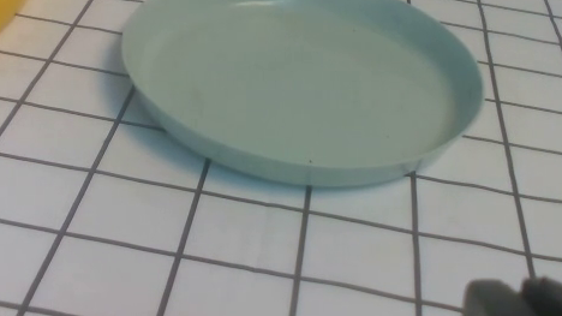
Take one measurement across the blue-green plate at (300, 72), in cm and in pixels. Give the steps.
Physical size ~ 18.8 cm
Opposite edges: (121, 49), (480, 109)
Size in the image = sqrt((480 - 121)**2 + (109 - 49)**2) = 364 px
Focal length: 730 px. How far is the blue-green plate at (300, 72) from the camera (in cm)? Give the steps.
Distance from the camera = focal length * physical size / size in the image = 730 * 18.8 / 364 = 37.7 cm
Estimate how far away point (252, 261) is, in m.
0.308
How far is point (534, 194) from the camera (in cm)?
35.8
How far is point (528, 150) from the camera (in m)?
0.384
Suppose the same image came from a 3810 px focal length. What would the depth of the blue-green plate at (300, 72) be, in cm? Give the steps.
Distance from the camera = focal length * physical size / size in the image = 3810 * 18.8 / 364 = 196.8 cm
